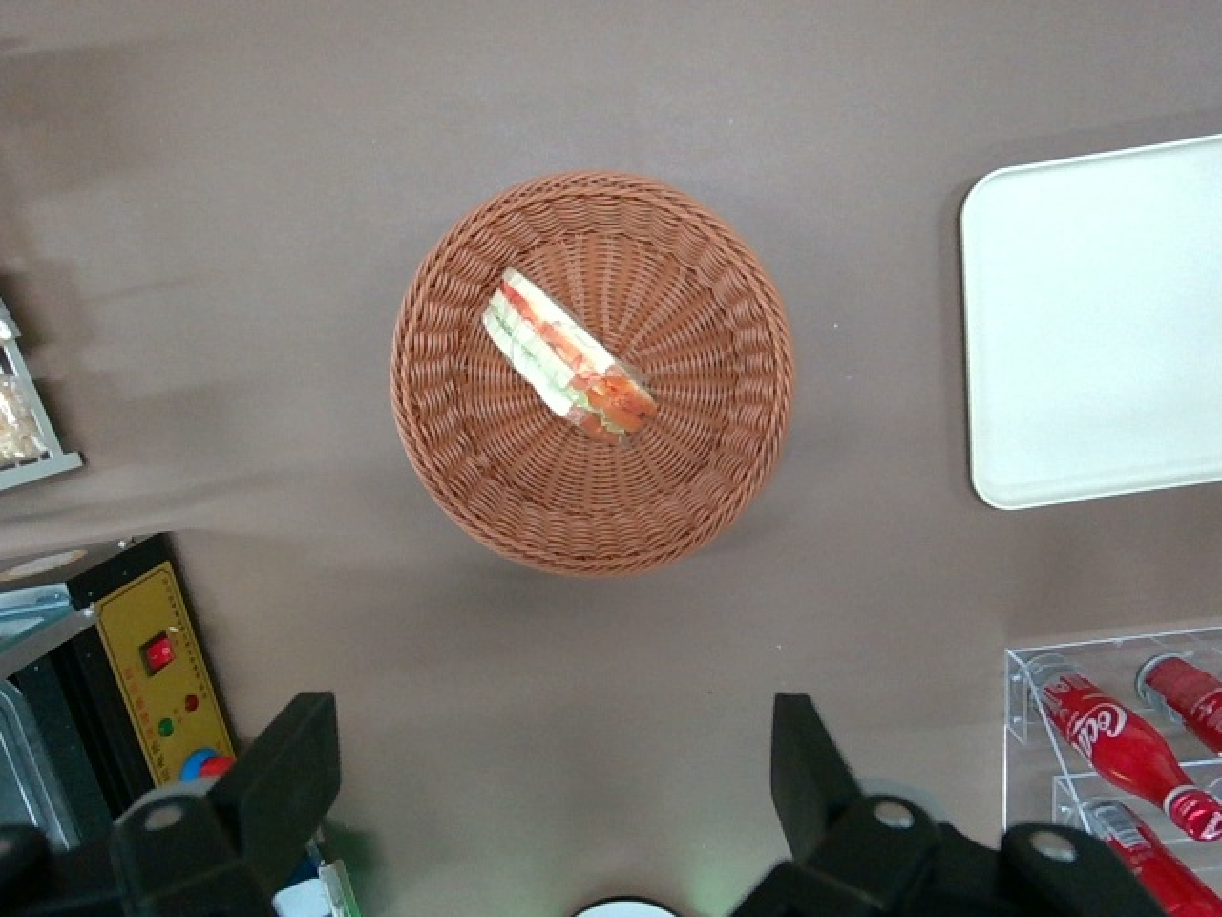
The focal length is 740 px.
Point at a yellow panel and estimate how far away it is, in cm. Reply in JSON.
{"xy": [163, 669], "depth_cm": 58.3}
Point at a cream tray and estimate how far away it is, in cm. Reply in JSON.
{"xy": [1108, 323], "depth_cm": 57.3}
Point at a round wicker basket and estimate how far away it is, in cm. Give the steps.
Position in the image: (461, 476)
Edge pixels: (390, 373), (793, 373)
Apparent size = 793 − 390 = 403 px
Real size ≈ 29.1 cm
Distance from the camera = focal length × real size / apparent size = 740 × 29.1 / 403 = 53.4 cm
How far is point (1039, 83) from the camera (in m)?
0.536
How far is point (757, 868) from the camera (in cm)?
69.3
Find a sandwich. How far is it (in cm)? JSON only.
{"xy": [564, 356], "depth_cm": 47.7}
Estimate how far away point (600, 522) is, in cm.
59.1
